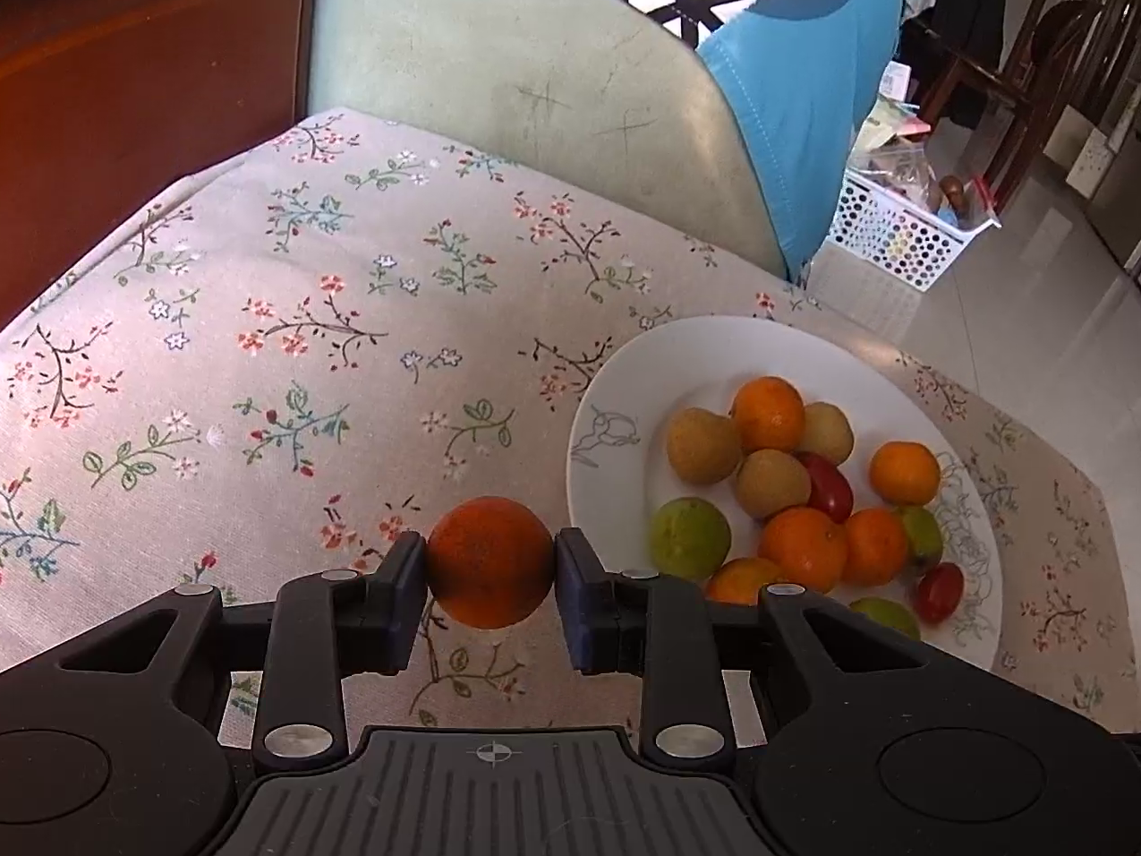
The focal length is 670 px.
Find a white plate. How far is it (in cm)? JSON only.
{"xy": [676, 366], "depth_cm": 27.6}
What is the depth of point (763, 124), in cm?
30.2
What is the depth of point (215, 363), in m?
0.249
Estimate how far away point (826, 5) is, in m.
0.255
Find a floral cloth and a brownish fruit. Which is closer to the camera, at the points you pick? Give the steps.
Floral cloth: pixel (353, 329), depth ~ 27.3 cm
Brownish fruit: pixel (701, 443), depth ~ 23.2 cm
Compare the depths: 23.2 < 27.3
Answer: brownish fruit
